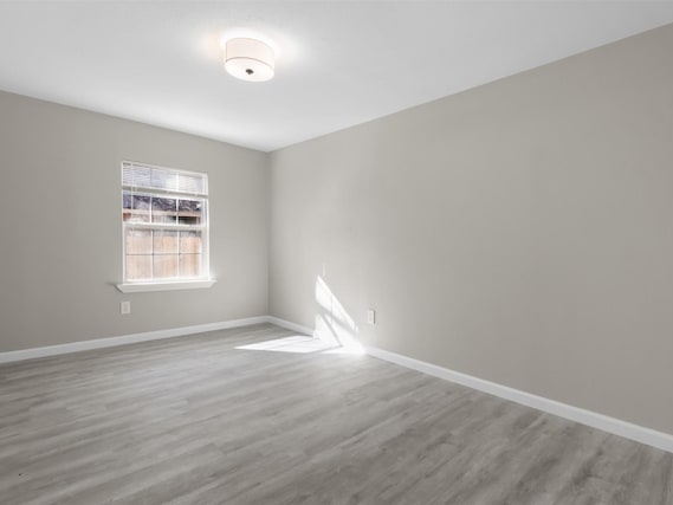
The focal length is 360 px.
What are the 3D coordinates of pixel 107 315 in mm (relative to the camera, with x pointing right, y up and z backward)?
(-2525, -691, -3953)

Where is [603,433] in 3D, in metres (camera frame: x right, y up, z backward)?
(1.71, -1.15, -2.25)

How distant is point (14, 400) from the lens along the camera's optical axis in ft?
8.66

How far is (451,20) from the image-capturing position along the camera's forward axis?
7.03 feet

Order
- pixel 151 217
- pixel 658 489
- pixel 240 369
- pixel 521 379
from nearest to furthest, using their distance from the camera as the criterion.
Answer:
1. pixel 658 489
2. pixel 521 379
3. pixel 240 369
4. pixel 151 217

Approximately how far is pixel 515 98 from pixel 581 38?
55 centimetres

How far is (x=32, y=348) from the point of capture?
11.6ft

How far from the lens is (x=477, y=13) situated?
207 centimetres

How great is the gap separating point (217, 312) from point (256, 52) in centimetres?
344

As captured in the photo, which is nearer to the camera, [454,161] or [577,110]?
[577,110]

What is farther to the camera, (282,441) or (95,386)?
(95,386)

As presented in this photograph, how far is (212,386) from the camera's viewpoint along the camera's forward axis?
9.65 feet

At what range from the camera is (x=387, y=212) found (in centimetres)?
366

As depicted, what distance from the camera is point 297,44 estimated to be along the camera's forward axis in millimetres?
2429

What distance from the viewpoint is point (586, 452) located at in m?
2.03

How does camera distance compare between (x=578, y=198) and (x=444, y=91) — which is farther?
(x=444, y=91)

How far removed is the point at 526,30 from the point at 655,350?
6.96 ft

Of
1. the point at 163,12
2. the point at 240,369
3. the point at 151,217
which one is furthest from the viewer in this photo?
the point at 151,217

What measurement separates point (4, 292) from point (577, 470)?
4713 mm

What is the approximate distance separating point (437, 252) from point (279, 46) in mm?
2078

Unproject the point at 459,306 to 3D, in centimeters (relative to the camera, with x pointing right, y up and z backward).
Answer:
(107, -47, -307)

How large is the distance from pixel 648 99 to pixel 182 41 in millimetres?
3010

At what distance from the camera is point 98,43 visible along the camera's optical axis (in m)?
2.47
